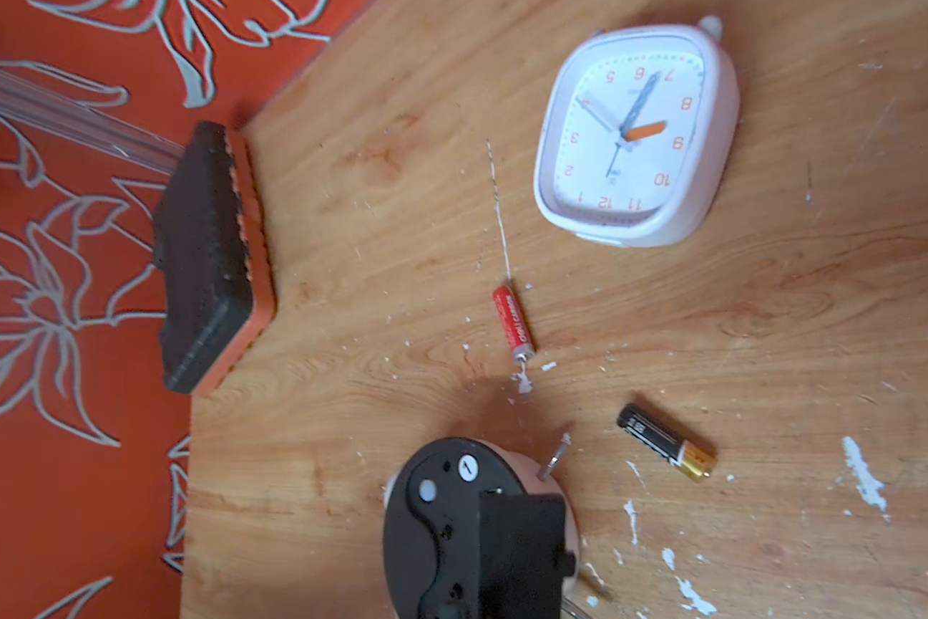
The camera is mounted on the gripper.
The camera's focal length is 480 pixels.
- Is the white clock narrow enough for the robot's fingers, which open to 200 millimeters? Yes or no?
- yes
- The spot occupied by the white clock near (639,127) is where the black-and-yellow battery near (677,449) needs to end up; what move in the camera's left/right, up/down and forward/back directions gets it there?
- 17 millimeters to the left, 148 millimeters up, 3 millimeters forward
- On the screen, to get to the white clock, which vertical direction does the red battery near (510,312) need to take?
- up
- The black-and-yellow battery near (677,449): which way does the red battery near (510,312) have to move to get there, right or left?
- right
